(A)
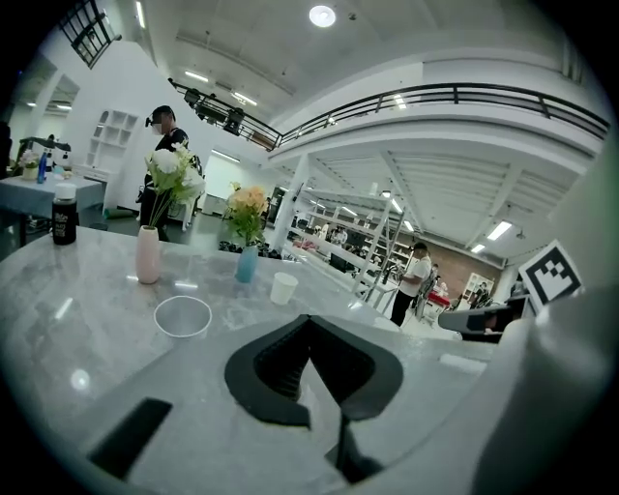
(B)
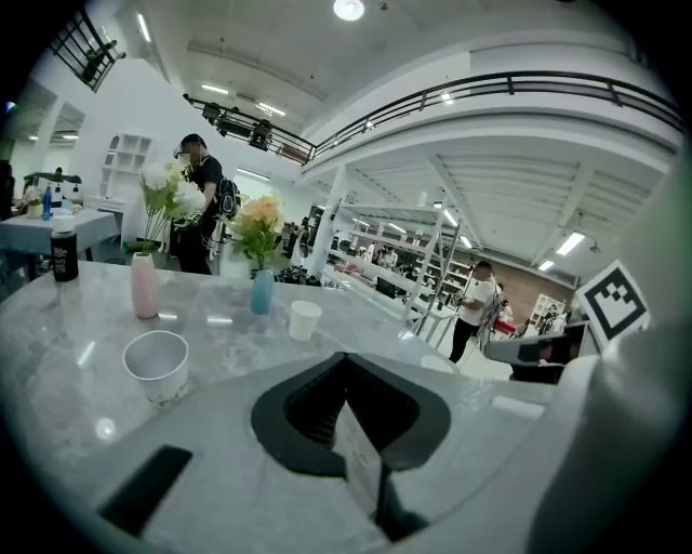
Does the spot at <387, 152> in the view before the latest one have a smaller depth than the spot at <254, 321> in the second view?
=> no
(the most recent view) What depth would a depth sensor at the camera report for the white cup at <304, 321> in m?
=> 0.34 m
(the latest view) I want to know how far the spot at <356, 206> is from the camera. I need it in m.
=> 2.44 m
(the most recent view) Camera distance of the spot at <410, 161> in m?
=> 2.31 m
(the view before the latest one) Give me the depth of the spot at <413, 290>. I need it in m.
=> 1.87 m
